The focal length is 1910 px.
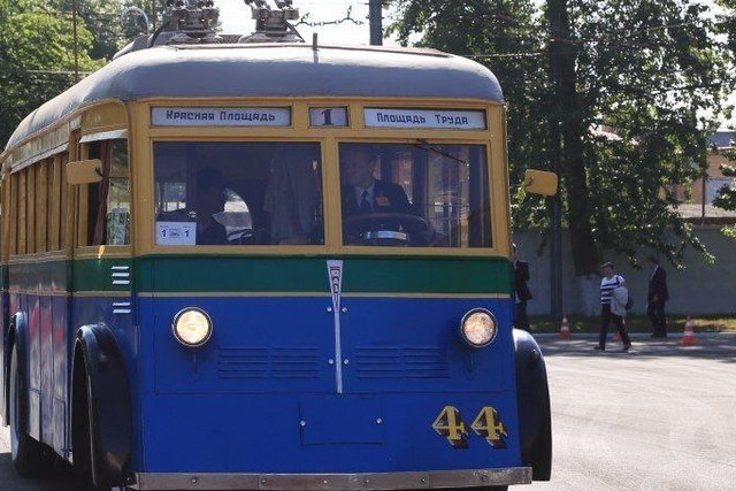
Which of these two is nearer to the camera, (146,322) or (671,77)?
(146,322)

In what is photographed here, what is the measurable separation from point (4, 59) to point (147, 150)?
3808 cm

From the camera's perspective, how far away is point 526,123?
147ft

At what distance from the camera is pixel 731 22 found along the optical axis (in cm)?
4556

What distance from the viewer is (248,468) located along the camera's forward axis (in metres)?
9.68

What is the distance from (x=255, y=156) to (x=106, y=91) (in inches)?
39.3

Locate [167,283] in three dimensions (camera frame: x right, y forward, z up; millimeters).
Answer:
(-1036, 9876, -196)

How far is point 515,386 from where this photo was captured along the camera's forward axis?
10.1m

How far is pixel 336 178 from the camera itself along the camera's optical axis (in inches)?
400

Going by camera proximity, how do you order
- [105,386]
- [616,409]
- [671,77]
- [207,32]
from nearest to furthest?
[105,386] < [207,32] < [616,409] < [671,77]

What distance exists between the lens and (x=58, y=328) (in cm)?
1191

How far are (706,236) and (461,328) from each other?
138 ft

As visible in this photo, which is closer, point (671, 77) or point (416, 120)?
point (416, 120)

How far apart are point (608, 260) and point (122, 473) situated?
41114 millimetres

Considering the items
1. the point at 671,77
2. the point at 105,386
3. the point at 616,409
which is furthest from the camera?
the point at 671,77

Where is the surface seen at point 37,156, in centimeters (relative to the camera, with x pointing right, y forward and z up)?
(-229, 1323, 61)

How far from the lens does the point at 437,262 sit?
10173mm

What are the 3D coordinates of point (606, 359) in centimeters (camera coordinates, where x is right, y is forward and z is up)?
(382, 3079, -182)

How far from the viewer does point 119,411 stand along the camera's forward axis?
9735 millimetres

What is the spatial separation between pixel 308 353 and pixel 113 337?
1.07 meters

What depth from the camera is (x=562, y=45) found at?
45406mm

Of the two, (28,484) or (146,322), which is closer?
(146,322)

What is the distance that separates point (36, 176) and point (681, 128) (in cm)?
3418
